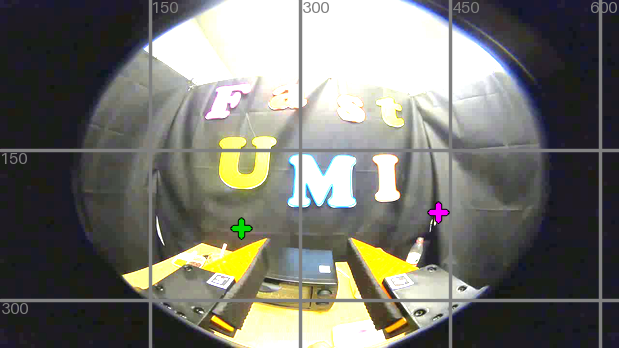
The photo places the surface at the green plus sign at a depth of 76 cm.
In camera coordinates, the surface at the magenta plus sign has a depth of 76 cm.
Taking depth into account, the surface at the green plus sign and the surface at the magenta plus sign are 119 cm apart.
